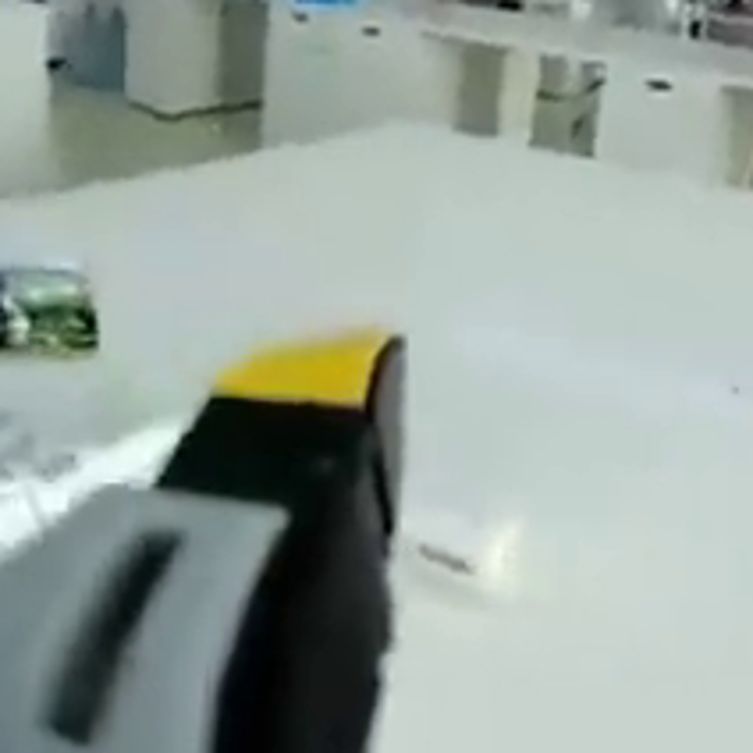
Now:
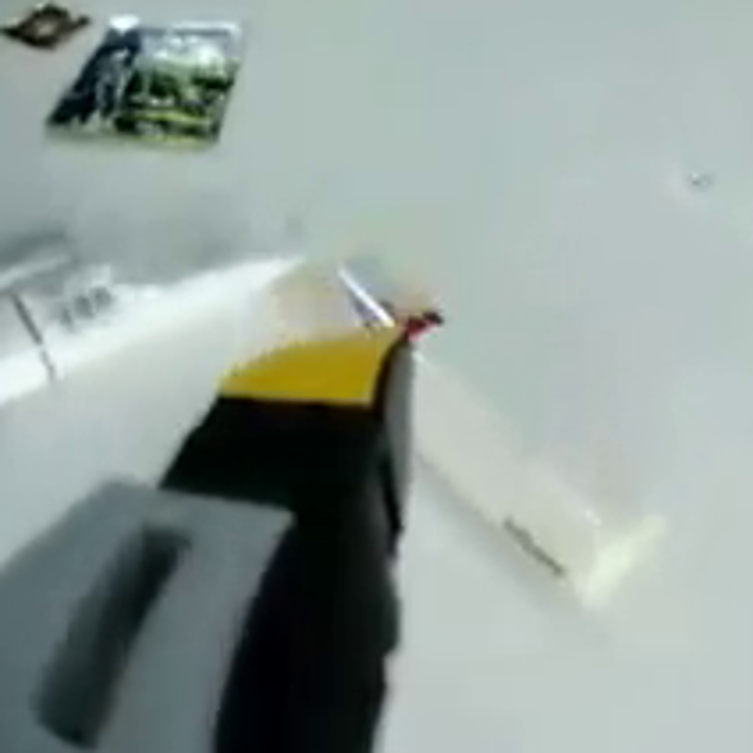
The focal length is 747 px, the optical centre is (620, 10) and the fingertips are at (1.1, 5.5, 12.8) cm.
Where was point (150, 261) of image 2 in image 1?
[93, 431]
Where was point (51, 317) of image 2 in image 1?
[32, 474]
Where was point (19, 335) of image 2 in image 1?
[9, 490]
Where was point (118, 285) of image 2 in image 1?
[77, 449]
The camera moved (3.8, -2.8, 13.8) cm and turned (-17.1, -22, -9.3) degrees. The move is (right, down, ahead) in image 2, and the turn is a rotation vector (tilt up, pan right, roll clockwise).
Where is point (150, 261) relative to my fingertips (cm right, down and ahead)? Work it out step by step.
Match in image 1: (93, 431)
Lens distortion: too large to triangulate
Depth by eye ≈ 26.8 cm
Right of the camera ≈ -20.7 cm
Down from the camera ≈ 11.1 cm
Offset = (right, down, depth) - fingertips = (-20.7, 11.1, 26.8) - (1.1, 5.5, 12.8) = (-21.8, 5.6, 14.0) cm
Between the fingers? no
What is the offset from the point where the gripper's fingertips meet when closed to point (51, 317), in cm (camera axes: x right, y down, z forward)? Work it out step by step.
Match in image 1: (32, 474)
Lens distortion: too large to triangulate
Depth by eye ≈ 21.3 cm
Right of the camera ≈ -22.6 cm
Down from the camera ≈ 12.2 cm
Offset = (right, down, depth) - fingertips = (-22.6, 12.2, 21.3) - (1.1, 5.5, 12.8) = (-23.7, 6.7, 8.5) cm
Between the fingers? no
